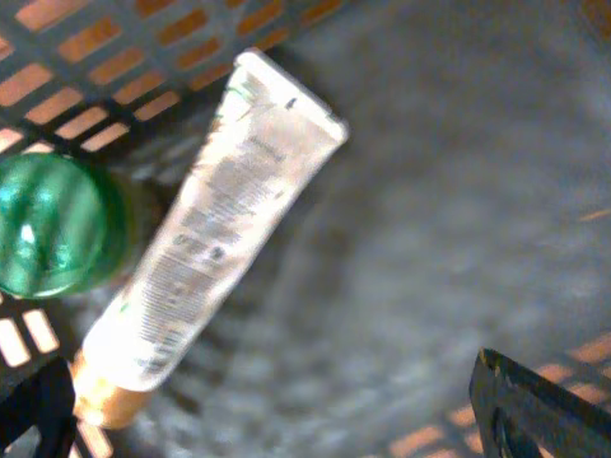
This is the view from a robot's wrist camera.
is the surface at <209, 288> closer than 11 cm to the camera nope
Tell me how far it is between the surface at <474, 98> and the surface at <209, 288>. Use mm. I'd say 192 mm.
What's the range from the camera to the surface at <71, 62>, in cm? Depth: 17.1 cm.
